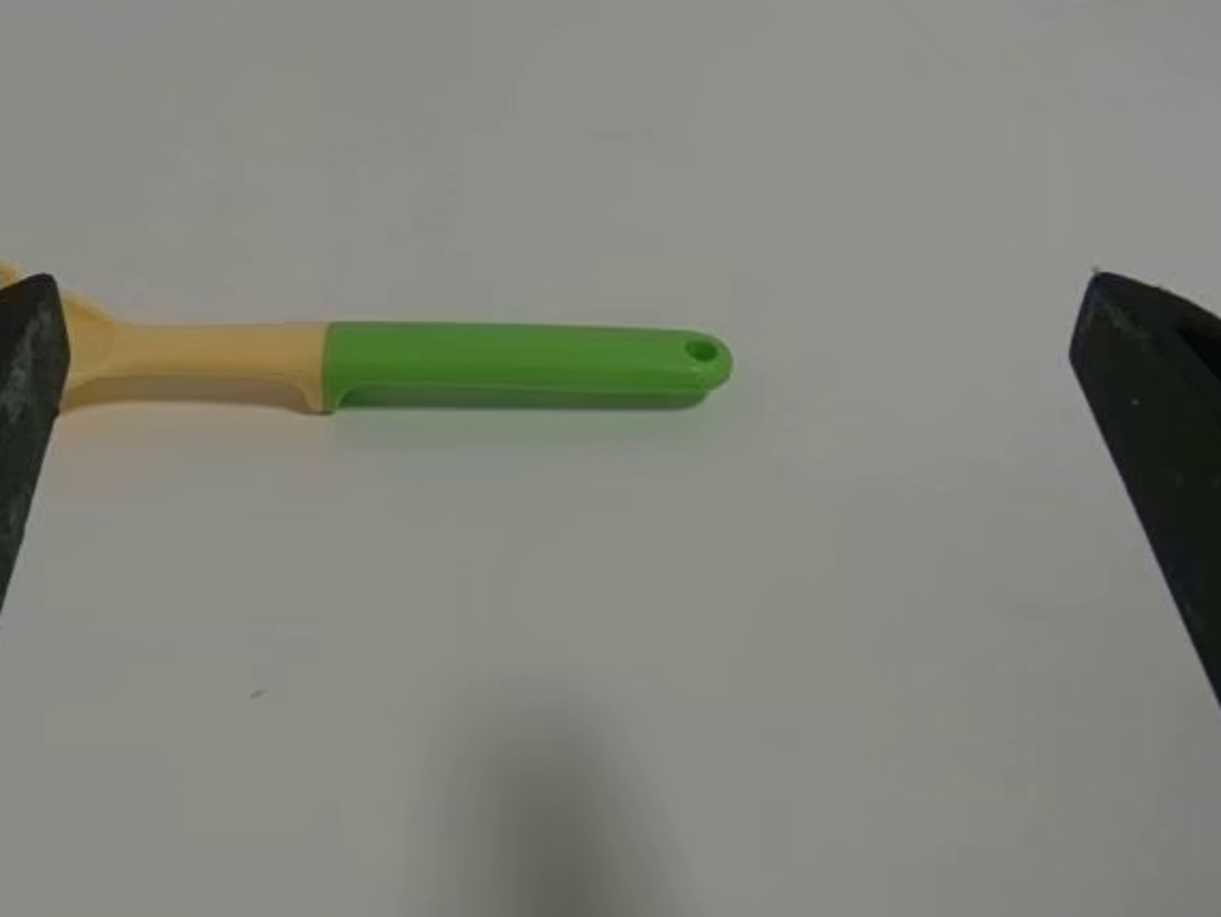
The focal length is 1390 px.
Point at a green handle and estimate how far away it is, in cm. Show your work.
Position in the image: (395, 363)
Edges: (324, 365), (731, 365)
Apparent span = 731 − 324 = 407 px
Real span ≈ 7.6 cm
Depth = focal length × real span ÷ apparent span = 1390 × 7.6 ÷ 407 = 26.0 cm
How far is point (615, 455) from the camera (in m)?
0.260
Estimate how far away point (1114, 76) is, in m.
0.357
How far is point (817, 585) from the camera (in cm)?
23.7
